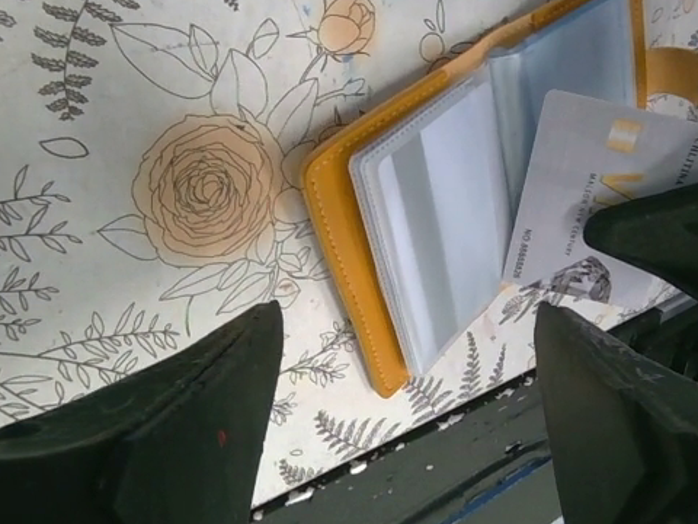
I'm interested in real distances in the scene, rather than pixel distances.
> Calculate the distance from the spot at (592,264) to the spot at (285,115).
12.8 cm
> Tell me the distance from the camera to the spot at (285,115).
16.8 cm
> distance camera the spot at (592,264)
22.5 cm
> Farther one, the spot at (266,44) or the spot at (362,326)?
the spot at (362,326)
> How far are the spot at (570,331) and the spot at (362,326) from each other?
9.5 cm
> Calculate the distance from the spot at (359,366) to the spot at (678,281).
11.3 cm
